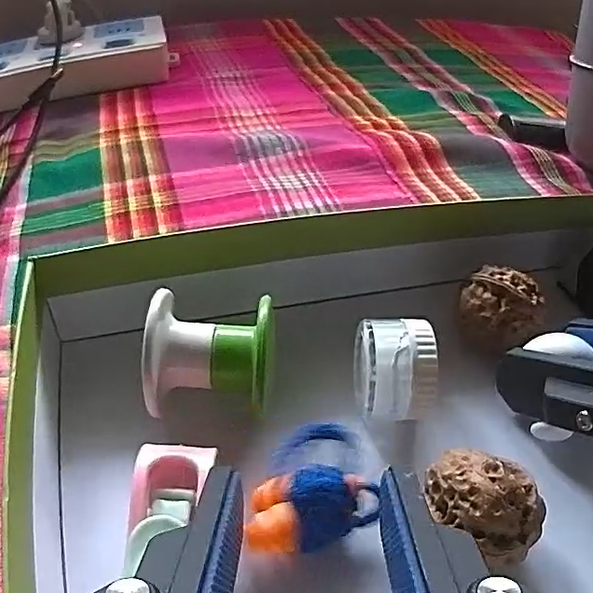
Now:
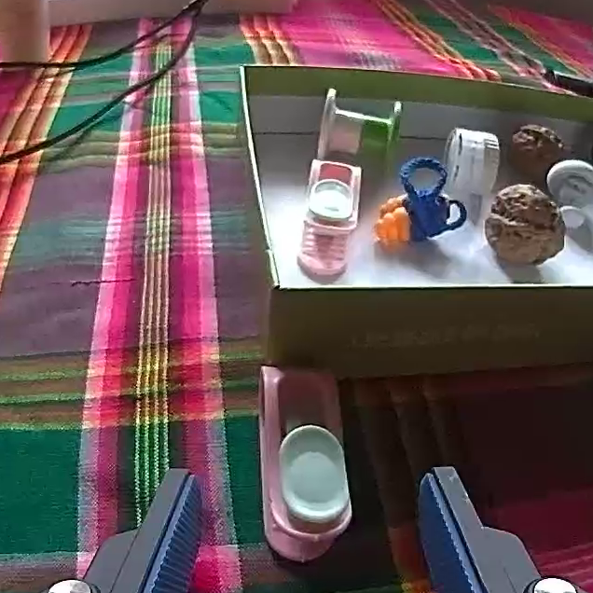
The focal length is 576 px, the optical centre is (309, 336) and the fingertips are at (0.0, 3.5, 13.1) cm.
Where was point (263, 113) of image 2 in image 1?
[78, 315]
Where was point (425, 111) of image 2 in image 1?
[324, 270]
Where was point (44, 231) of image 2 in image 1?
out of view
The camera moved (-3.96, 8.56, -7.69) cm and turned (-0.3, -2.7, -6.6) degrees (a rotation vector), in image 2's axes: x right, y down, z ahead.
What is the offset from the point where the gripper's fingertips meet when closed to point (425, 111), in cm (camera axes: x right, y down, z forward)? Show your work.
Same point in image 1: (324, 270)
Lens distortion: too large to triangulate
Depth by eye ~ 25.6 cm
Right of the camera ~ 5.5 cm
Down from the camera ~ -10.7 cm
From the fingertips = (right, down, depth) - fingertips = (5.5, -10.7, 25.6) - (0.0, 3.5, 13.1) = (5.5, -14.2, 12.5) cm
If I closed now, would that point be between the fingertips? no
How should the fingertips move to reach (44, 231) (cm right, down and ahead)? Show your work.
Same point in image 1: out of view, so can't triangulate
Depth by eye ~ 19.8 cm
Right of the camera ~ -10.0 cm
Down from the camera ~ -3.9 cm
From the fingertips = (right, down, depth) - fingertips = (-10.0, -3.9, 19.8) - (0.0, 3.5, 13.1) = (-10.0, -7.4, 6.7) cm
If I closed now, would that point be between the fingertips? no
